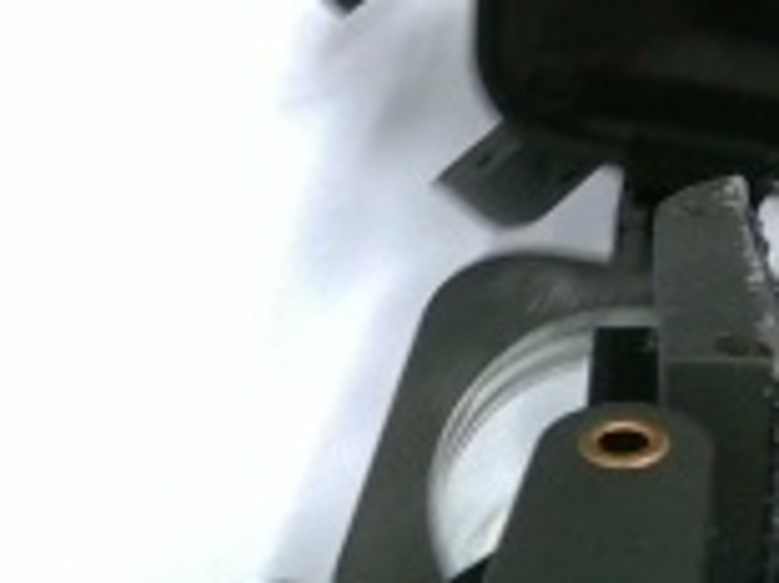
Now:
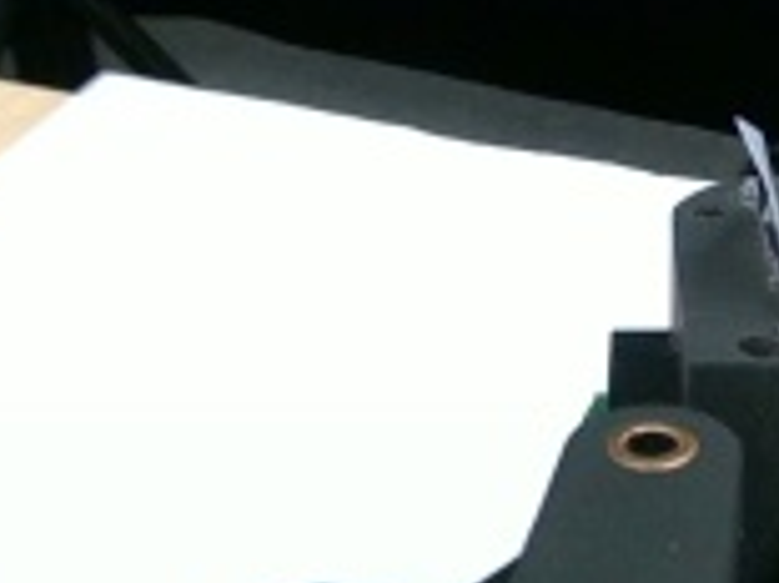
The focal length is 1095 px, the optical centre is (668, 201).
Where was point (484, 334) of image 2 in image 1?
[175, 142]
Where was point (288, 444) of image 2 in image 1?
out of view
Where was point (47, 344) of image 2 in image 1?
out of view
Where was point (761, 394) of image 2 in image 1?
on the gripper
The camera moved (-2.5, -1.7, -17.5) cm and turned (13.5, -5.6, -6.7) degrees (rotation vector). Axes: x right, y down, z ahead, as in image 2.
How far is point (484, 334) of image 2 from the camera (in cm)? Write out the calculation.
Same point in image 1: (175, 142)
Lens distortion: small
Without the rotation = (175, 142) rotated by (-13.5, 5.6, 6.7) degrees = (290, 349)
Disparity in x = 290 − 484 = -194 px
Pixels from centre = 290 − 668 = -378 px
Depth = (focal length × move right − pixels from centre × move ahead) / disparity = (1095 × (-2.5) − (-378) × (-17.5)) / (-194) = (-2737.5 − 6615) / (-194) = -9352.5 / (-194) = 48.2 cm
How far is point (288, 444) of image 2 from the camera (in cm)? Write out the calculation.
Same point in image 1: out of view, so can't triangulate
Estimated depth ≈ 41.7 cm
